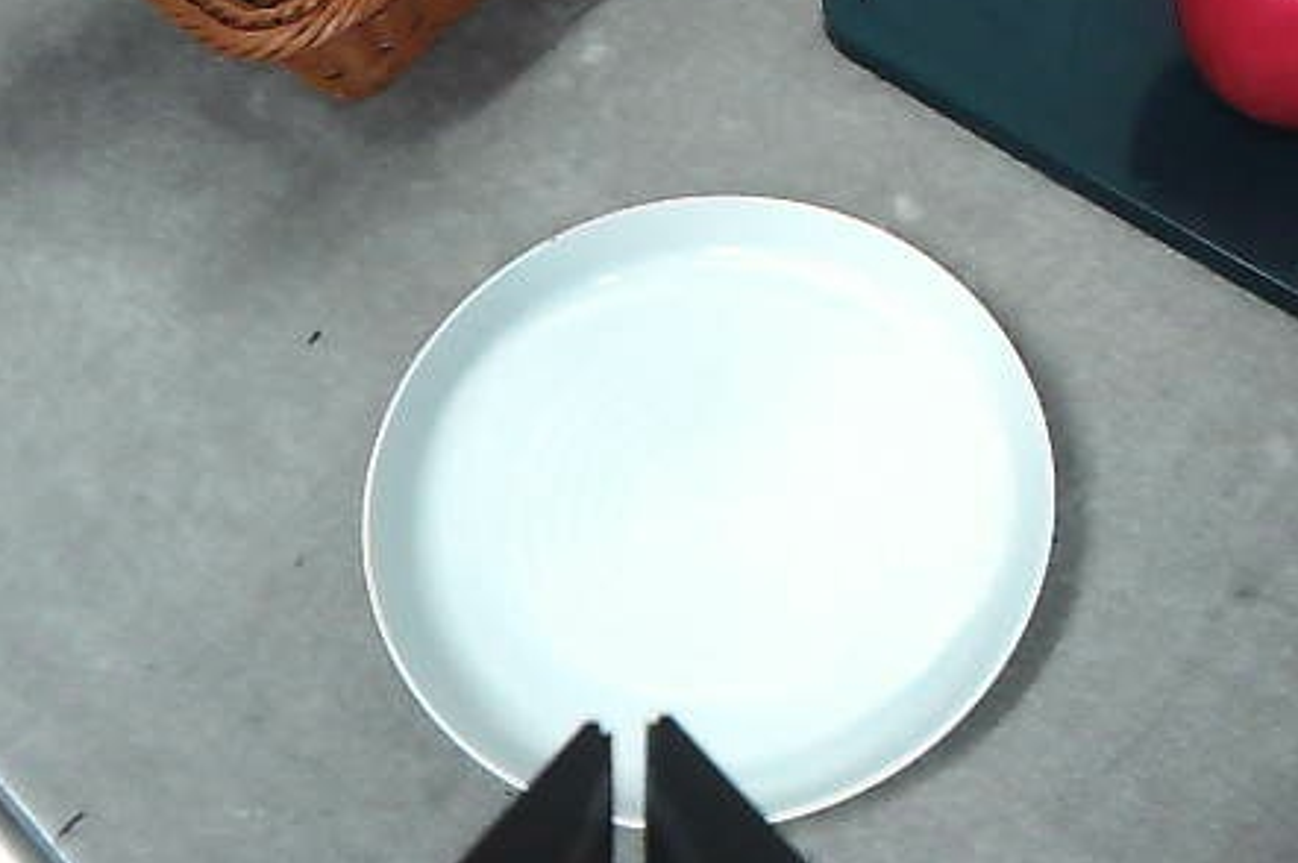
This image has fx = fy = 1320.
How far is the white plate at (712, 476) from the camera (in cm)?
35.4
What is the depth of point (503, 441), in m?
0.38
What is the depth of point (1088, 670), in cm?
33.2
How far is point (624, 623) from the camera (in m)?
0.35
